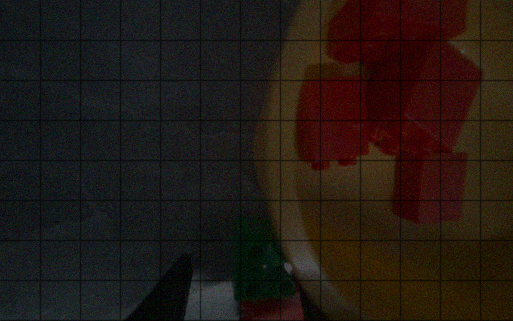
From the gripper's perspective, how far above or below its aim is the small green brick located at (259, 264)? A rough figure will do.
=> Up 9 mm
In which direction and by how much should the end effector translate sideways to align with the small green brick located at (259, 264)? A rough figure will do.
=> Right 6 mm
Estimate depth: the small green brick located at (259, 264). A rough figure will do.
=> 85 mm
